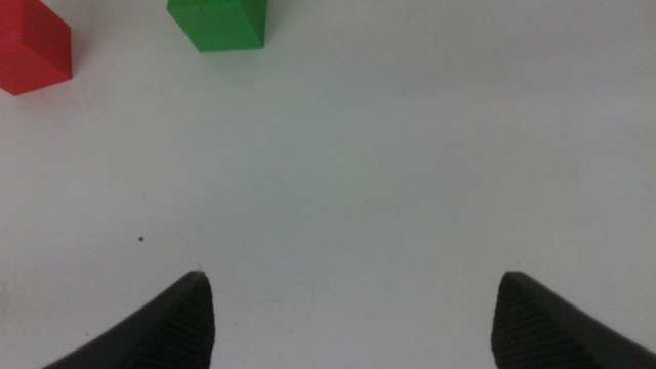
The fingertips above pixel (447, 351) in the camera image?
Yes.
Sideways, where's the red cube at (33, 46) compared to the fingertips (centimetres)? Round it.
22 centimetres left.
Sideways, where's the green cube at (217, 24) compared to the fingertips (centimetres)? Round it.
8 centimetres left.
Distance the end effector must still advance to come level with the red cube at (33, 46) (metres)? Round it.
Around 0.24 metres.
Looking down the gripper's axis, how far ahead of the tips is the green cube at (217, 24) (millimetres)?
Around 238 millimetres.
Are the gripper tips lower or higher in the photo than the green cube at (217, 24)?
Lower.
